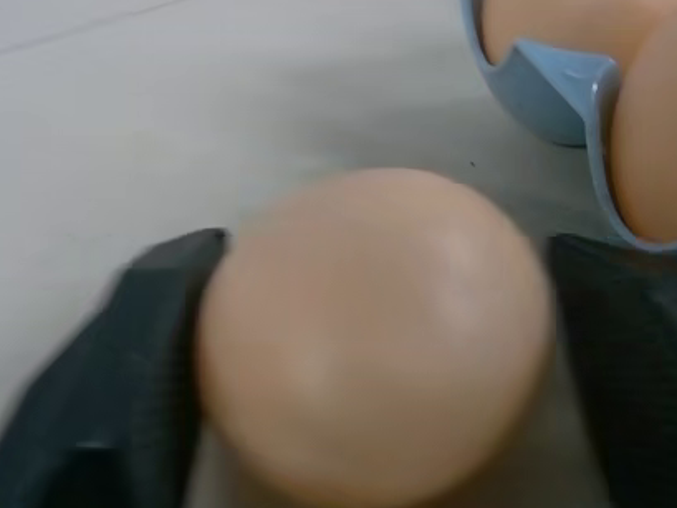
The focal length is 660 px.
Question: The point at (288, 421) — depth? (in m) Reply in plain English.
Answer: Roughly 0.070 m from the viewpoint.

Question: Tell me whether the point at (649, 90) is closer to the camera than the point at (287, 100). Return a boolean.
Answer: true

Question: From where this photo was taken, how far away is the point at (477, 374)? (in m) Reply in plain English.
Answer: About 0.071 m.

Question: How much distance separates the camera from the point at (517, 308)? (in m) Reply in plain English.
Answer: Depth: 0.077 m.

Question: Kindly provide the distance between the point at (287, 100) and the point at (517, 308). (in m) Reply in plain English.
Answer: Estimated: 0.084 m.

